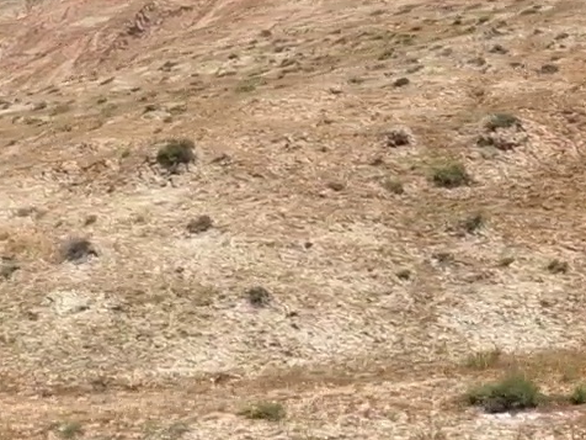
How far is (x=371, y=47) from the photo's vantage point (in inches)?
1243

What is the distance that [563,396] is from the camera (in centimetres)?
1307

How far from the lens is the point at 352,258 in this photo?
62.4 feet

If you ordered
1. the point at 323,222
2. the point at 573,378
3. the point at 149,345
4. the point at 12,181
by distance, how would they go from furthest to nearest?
the point at 12,181
the point at 323,222
the point at 149,345
the point at 573,378

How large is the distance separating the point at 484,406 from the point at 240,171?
35.8 feet

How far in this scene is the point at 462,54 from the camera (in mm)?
28802

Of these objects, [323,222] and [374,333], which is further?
[323,222]

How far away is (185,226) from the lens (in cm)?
2064

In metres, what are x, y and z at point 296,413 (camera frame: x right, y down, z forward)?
(0.04, 2.51, 13.30)

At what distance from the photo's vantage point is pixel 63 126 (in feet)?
94.6

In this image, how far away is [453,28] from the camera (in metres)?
31.9

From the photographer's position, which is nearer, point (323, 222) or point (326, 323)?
point (326, 323)

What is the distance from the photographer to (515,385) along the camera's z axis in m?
13.0

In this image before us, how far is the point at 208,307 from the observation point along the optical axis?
17710mm

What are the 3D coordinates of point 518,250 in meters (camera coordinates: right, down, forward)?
(4.18, 0.55, 18.64)

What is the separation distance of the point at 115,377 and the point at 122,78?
20.9 meters

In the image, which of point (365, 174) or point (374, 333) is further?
point (365, 174)

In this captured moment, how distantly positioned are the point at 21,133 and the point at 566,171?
1600 cm

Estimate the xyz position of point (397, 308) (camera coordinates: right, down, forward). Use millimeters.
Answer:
(1793, 1512, 17444)

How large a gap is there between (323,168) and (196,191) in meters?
2.87

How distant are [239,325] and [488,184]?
694cm

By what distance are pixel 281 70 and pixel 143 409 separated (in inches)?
722

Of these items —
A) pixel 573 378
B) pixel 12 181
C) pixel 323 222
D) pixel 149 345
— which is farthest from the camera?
pixel 12 181
